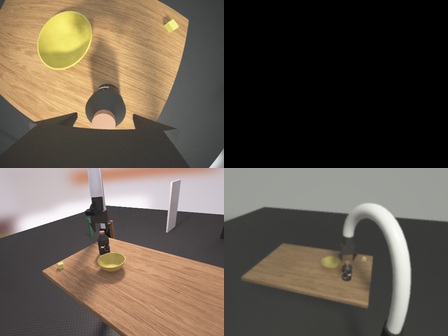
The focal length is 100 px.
| farther from viewpoint the bottle @ x=105, y=106 vs the bowl @ x=64, y=40 | bowl |
| distance from the point at x=217, y=42 to the block @ x=171, y=25 (cm) | 213.6 |
| d(the bottle @ x=105, y=106, the bowl @ x=64, y=40) (cm) | 21.3 |
| front-most of the point at x=107, y=85, the point at x=154, y=93 | point at x=107, y=85 |
| the point at x=107, y=85 → the point at x=154, y=93 length (cm) | 13.3 |
| camera range to the point at x=198, y=146 (cm) | 135.4 |
| depth reading for the point at x=217, y=42 (cm) | 108.7 |
| range to the block @ x=171, y=25 (cm) | 21.2 |
